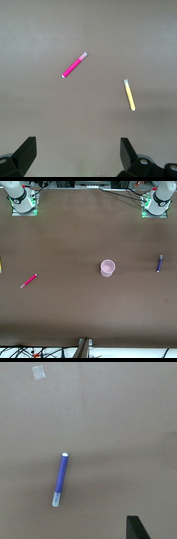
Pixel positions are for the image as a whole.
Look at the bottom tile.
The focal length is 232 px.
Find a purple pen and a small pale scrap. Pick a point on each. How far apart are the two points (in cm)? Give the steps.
Purple pen: pixel (60, 479), depth ≈ 53.7 cm
Small pale scrap: pixel (39, 372), depth ≈ 51.2 cm
Gap in the image plane ≈ 24.7 cm
Depth gap = 53.7 − 51.2 = 2.5 cm
Straight-line distance = √(gap in the image plane² + depth gap²) = √(24.7² + 2.5²) = 24.8 cm
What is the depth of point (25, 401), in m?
0.520
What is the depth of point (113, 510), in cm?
55.5
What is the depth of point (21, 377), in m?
0.513
